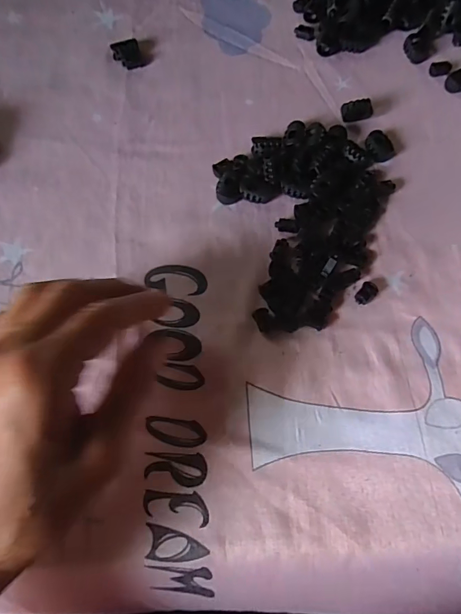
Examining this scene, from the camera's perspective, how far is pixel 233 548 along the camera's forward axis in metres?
0.222

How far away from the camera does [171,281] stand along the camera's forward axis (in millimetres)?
272

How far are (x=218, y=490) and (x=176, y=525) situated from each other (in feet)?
0.094

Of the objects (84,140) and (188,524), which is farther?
(84,140)

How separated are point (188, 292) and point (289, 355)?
0.250ft

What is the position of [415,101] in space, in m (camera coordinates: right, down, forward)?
(0.141, -0.156, 0.314)

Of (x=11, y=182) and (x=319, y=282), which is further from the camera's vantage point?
(x=11, y=182)

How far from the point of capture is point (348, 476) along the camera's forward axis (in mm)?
233

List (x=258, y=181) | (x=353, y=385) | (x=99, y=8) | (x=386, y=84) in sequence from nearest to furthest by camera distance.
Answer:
(x=353, y=385), (x=258, y=181), (x=386, y=84), (x=99, y=8)

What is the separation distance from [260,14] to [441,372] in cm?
31.8

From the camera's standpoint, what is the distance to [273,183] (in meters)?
0.286

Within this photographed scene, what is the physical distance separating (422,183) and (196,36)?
21.9cm

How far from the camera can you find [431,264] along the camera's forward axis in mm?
275

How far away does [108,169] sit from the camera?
0.300 m

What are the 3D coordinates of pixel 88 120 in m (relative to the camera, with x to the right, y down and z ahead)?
(-0.108, -0.142, 0.314)

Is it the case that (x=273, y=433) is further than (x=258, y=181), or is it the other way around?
(x=258, y=181)

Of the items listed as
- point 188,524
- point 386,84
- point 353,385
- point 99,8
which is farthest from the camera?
point 99,8

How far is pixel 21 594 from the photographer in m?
0.230

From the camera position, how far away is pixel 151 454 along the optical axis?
238mm

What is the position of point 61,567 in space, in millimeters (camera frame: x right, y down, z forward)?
(-91, 141, 223)

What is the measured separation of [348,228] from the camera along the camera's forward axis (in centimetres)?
27.8

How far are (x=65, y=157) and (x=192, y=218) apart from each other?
10.7 centimetres

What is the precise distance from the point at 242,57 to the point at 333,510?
334mm
